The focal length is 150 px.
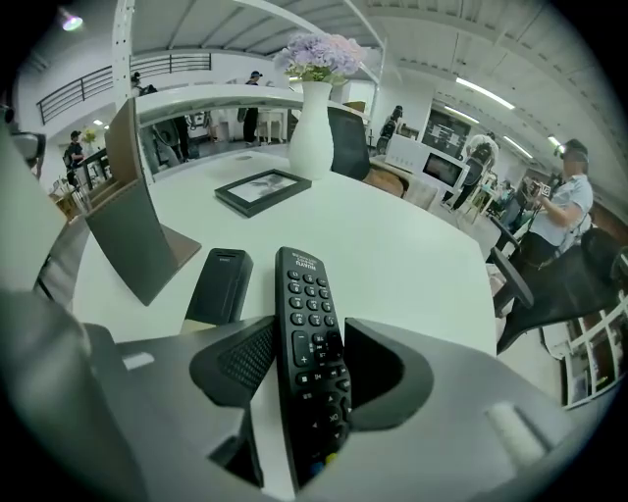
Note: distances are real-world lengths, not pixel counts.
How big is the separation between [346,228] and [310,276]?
0.109m

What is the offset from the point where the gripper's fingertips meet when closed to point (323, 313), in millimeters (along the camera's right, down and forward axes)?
(16, 0, 8)

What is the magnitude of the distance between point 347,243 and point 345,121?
3.032 ft

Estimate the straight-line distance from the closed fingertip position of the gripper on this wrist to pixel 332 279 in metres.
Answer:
0.054

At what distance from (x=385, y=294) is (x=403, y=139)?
1.309 m

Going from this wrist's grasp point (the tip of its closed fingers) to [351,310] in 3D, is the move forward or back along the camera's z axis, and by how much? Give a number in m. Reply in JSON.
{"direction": "forward", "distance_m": 0.021}

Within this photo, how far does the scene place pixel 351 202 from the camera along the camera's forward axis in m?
0.267

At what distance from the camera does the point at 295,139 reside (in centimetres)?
28.3

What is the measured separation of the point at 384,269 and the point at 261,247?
14.6 centimetres

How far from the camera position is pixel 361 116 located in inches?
43.35

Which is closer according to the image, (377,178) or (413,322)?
(413,322)

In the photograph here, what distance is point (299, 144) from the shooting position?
280 millimetres

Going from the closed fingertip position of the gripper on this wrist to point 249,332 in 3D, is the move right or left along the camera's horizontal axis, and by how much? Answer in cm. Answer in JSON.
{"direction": "left", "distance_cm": 2.9}

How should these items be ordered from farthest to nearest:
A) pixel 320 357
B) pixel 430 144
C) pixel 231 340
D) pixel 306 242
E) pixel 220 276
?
pixel 430 144, pixel 306 242, pixel 220 276, pixel 320 357, pixel 231 340

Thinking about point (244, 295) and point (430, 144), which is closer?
point (244, 295)

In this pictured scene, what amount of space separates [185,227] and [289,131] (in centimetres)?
417.5

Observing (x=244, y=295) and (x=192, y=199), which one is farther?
(x=192, y=199)

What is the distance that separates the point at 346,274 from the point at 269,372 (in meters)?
0.116

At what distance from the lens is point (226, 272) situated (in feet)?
0.391

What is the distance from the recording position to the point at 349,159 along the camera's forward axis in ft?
2.644

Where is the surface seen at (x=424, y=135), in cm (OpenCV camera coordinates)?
(333.5, -330.9, 314.5)

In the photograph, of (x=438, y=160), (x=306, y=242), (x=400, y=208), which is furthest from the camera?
(x=438, y=160)

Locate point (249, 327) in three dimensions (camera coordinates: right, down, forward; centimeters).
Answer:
(-3.9, 5.0, 8.2)

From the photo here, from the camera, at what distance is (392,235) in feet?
0.681

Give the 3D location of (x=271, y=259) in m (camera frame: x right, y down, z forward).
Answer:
(-0.044, 0.013, 0.160)

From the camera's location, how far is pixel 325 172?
319 mm

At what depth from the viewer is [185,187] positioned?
281mm
